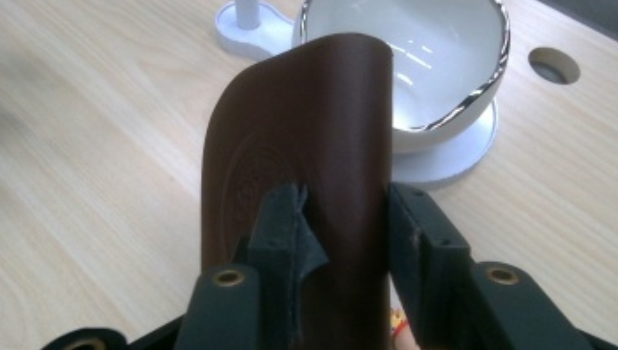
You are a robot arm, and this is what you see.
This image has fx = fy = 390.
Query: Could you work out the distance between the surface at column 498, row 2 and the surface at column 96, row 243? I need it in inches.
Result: 11.4 in
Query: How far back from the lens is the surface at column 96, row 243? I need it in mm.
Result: 245 mm
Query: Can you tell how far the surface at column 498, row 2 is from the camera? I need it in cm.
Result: 23.1 cm
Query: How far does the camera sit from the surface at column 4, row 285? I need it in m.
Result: 0.227 m
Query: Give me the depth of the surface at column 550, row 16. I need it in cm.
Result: 40.8 cm
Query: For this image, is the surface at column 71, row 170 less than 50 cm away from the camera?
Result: yes
